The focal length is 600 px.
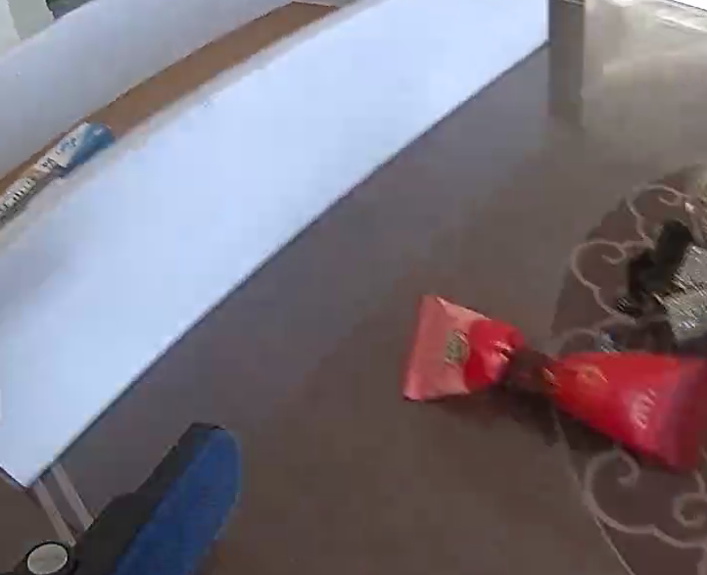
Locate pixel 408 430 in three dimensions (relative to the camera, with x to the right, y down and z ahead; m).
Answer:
(0.019, 0.052, 0.217)

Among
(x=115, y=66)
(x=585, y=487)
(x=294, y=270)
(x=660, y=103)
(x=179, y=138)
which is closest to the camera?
(x=585, y=487)

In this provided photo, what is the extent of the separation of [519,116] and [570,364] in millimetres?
203

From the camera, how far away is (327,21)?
26.5 cm

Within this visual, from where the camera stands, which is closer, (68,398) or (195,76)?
(68,398)

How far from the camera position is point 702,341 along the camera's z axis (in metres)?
0.21

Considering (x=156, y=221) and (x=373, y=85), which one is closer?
(x=156, y=221)

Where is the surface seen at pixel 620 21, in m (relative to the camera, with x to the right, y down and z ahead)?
(0.216, -0.226, 0.435)

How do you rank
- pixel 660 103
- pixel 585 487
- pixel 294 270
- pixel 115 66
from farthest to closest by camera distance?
pixel 115 66
pixel 660 103
pixel 294 270
pixel 585 487

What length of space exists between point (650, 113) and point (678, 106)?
22mm

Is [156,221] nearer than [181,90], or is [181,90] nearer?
[156,221]

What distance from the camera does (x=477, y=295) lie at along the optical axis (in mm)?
255

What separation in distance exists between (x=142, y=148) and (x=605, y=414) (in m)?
0.20

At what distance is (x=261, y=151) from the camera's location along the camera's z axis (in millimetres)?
267

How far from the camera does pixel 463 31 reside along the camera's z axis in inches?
13.21

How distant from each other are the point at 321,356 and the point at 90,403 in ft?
0.35

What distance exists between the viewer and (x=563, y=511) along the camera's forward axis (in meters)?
0.18

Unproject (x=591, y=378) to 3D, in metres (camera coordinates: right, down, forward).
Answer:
(0.079, 0.032, 0.191)

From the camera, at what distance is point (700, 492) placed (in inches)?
6.72

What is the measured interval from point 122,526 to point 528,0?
15.83 inches

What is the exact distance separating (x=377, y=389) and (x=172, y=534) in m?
0.15

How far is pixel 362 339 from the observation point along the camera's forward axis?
25.1cm

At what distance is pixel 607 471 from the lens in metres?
0.19
